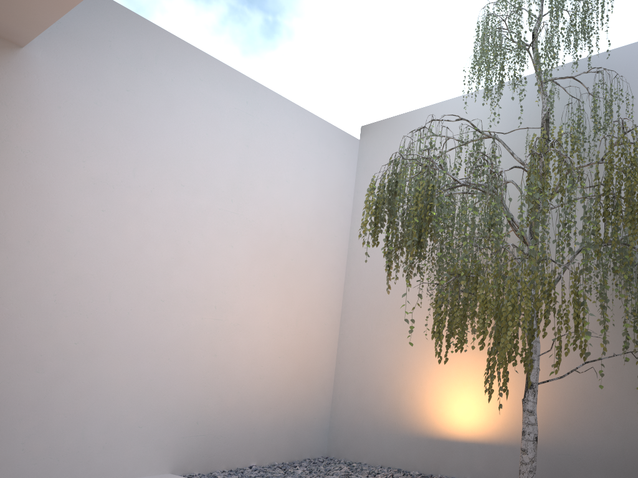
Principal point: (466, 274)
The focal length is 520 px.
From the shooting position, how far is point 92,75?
3470 mm

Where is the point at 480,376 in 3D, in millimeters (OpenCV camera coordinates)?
(125, 826, 4219)

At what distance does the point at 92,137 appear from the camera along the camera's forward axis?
11.3ft

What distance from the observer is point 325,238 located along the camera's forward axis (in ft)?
16.7

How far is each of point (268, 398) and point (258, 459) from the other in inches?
19.5

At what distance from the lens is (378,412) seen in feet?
15.5

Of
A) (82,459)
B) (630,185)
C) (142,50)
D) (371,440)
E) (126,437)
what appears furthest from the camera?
(371,440)

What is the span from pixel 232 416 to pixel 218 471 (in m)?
0.42

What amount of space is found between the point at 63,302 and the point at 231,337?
1.18m

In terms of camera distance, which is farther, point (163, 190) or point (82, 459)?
point (163, 190)

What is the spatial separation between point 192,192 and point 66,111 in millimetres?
908

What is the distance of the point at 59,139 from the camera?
3.29 m

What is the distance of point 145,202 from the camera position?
3.71m

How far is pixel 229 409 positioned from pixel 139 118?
227cm

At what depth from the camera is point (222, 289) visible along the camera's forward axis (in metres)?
4.16

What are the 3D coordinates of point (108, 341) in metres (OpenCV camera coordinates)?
(-2.36, 0.44, 3.46)

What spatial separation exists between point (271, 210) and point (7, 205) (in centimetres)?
182

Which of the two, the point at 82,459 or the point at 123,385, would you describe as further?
the point at 123,385

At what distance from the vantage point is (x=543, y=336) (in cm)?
251

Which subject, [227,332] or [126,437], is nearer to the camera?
[126,437]

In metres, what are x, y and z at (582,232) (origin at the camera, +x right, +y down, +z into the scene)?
(0.60, -0.22, 2.70)

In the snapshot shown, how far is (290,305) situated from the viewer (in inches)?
185

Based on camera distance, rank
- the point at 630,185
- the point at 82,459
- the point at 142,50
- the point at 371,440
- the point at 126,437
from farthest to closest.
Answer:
the point at 371,440 → the point at 142,50 → the point at 126,437 → the point at 82,459 → the point at 630,185
